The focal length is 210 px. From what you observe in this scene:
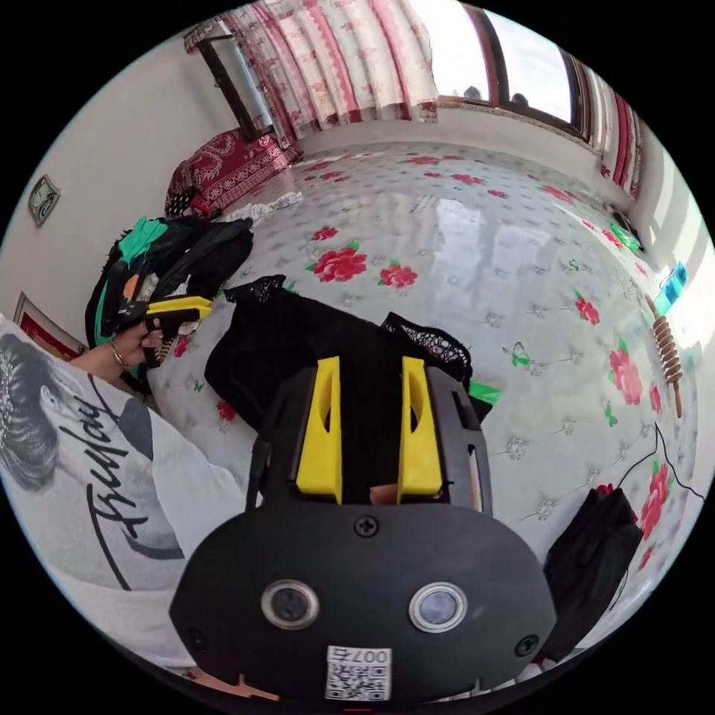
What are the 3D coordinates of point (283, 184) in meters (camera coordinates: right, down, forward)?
(-0.561, -1.342, 1.132)

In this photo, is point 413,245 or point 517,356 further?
point 413,245

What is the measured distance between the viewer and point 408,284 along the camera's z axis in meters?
0.46

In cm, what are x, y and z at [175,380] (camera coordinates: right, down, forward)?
(-56.8, 4.0, 49.7)

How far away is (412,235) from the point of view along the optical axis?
53.6cm

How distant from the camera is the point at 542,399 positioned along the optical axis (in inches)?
11.46

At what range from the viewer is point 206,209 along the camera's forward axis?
113.3 cm

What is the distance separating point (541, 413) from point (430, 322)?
27.5 centimetres

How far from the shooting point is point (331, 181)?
35.71 inches

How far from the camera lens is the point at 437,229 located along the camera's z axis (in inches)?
20.99

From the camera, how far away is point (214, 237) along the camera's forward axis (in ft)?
2.30

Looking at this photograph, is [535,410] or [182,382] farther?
[182,382]

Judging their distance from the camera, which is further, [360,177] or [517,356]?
[360,177]

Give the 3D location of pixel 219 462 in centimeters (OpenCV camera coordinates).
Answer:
(-30.0, 20.4, 36.2)

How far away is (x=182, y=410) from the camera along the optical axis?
0.44 meters

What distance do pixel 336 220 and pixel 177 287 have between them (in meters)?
0.66

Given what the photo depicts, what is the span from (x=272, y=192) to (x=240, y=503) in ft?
5.64

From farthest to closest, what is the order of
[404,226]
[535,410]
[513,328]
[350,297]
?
[404,226]
[350,297]
[513,328]
[535,410]

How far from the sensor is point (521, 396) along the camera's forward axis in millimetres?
304

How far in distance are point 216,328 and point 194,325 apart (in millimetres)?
124

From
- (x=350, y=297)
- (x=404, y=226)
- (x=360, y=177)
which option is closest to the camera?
(x=350, y=297)

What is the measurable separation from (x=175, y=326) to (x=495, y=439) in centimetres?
97.8

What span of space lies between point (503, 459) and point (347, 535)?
344 mm
